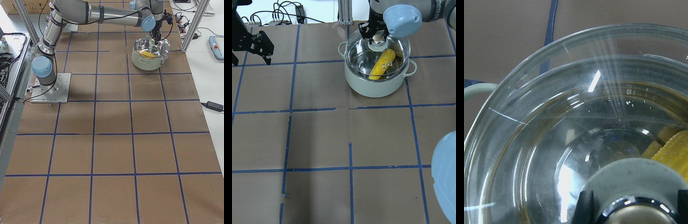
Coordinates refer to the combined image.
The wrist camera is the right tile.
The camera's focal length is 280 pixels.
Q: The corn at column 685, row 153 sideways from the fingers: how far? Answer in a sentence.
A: The sideways correction needed to align the end effector with the corn at column 685, row 153 is 2.0 in to the right.
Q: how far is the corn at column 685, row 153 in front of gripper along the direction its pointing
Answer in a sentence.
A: Looking down the gripper's axis, the fingertips are behind the corn at column 685, row 153 by 3.3 in.
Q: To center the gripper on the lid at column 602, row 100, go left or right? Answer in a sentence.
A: The lateral correction needed for the lid at column 602, row 100 is to the left.
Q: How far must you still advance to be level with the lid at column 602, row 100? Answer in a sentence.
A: The forward offset of the lid at column 602, row 100 from the gripper's fingertips along the tool axis is 3.5 in.
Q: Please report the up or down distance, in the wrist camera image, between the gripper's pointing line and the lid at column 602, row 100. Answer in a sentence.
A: The end-effector-frame vertical offset from the gripper line to the lid at column 602, row 100 comes out to 2.1 in up.
